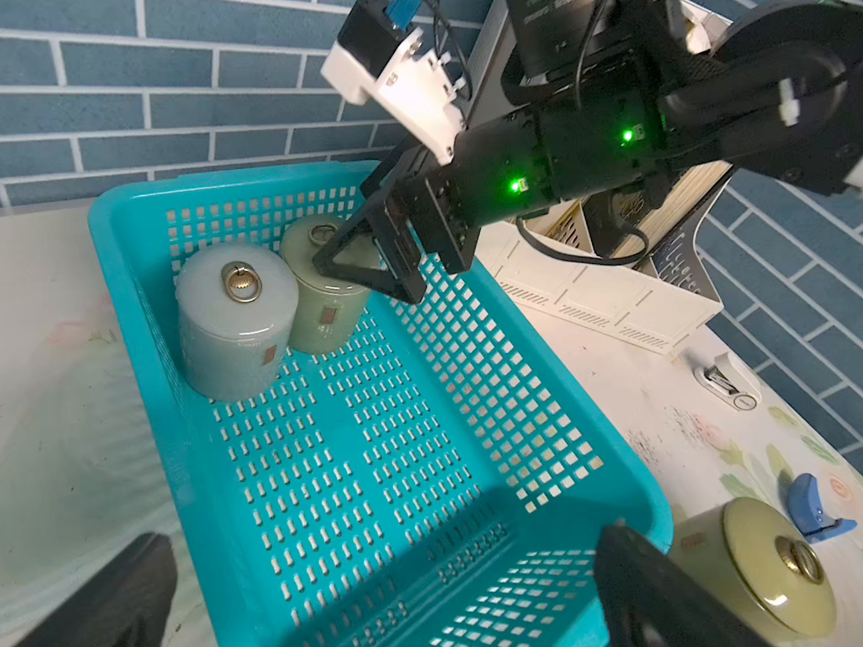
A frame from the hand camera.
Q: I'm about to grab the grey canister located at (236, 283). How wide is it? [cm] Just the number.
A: 7.0
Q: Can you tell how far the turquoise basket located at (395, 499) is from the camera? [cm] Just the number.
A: 33.7
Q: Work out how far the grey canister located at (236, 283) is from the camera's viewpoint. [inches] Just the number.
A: 11.5
